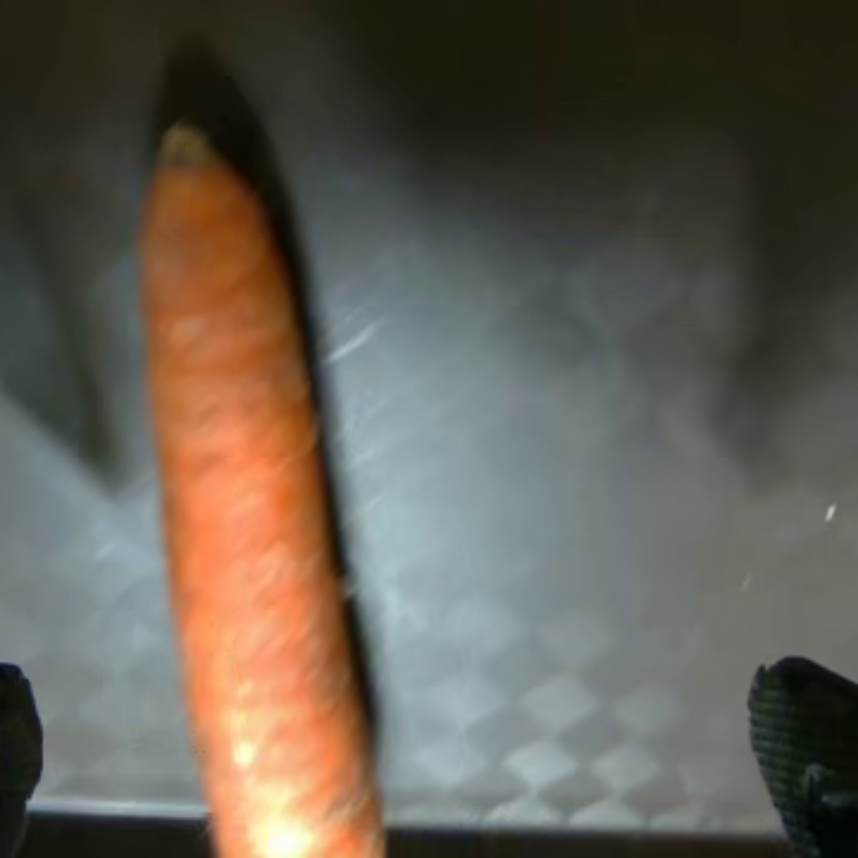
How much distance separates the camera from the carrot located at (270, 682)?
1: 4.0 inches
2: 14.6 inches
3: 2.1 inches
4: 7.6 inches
1
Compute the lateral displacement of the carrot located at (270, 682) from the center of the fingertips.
Left 0.6 inches
